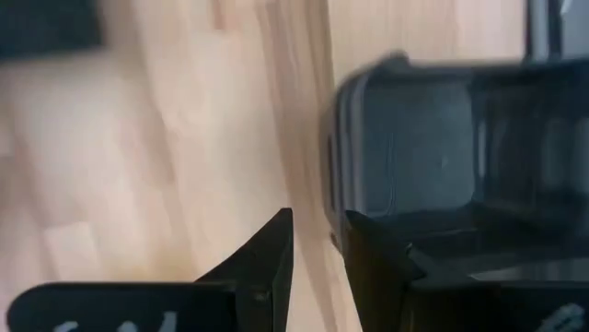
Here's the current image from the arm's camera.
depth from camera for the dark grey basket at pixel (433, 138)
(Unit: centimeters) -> Along the camera's viewing axis, the dark grey basket at pixel (433, 138) is 29.7 centimeters out.
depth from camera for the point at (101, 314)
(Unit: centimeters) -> Along the camera's viewing axis, the point at (101, 314) is 3.5 centimeters out.
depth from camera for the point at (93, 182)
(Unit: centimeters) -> Along the camera's viewing axis, the point at (93, 182) is 29.2 centimeters out.
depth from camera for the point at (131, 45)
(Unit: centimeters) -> Along the camera's viewing axis, the point at (131, 45) is 28.3 centimeters out.
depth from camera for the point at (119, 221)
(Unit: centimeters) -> Along the camera's viewing axis, the point at (119, 221) is 30.0 centimeters out.
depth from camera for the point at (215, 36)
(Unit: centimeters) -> Along the camera's viewing axis, the point at (215, 36) is 29.3 centimeters out.
